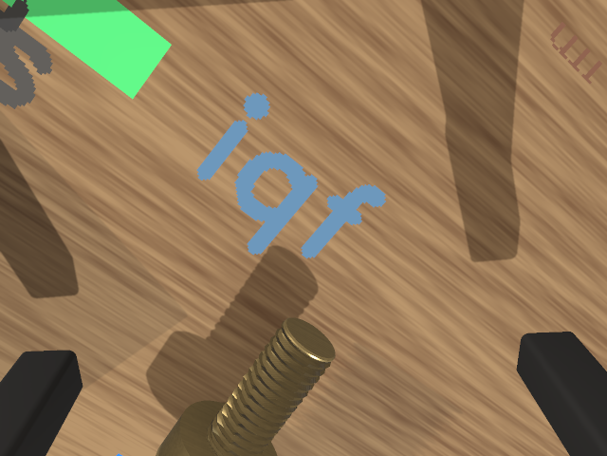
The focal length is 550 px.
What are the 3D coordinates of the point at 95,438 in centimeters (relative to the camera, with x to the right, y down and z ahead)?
(-4.5, 4.6, 12.0)

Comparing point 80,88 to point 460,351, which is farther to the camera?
point 460,351

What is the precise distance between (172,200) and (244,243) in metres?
0.02

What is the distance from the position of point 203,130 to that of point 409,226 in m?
0.04

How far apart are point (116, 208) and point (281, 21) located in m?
0.05

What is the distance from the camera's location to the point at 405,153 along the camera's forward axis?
0.10 m

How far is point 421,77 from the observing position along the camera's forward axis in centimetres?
9.9

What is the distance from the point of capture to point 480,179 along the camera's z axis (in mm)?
106

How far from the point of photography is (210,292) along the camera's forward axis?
110 millimetres

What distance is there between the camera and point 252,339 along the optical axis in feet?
0.38

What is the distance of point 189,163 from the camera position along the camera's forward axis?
0.10 meters

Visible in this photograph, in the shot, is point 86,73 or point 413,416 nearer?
point 86,73

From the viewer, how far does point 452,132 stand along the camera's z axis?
0.337 feet

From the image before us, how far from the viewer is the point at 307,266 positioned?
110 millimetres

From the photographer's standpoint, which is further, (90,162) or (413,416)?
(413,416)

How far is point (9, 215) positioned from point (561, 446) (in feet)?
0.43

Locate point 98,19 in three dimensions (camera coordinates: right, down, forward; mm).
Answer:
(-35, -35, 92)
